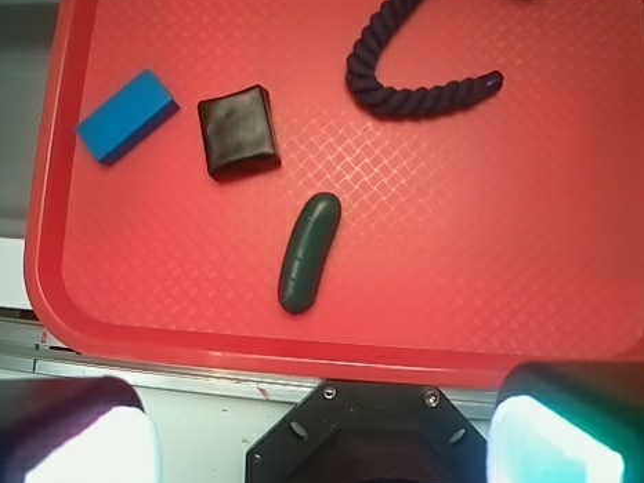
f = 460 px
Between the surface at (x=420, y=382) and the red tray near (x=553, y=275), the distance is 11 cm.
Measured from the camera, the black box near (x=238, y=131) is 28 cm away.
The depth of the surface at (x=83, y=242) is 29 cm.
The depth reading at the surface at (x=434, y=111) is 29 cm.
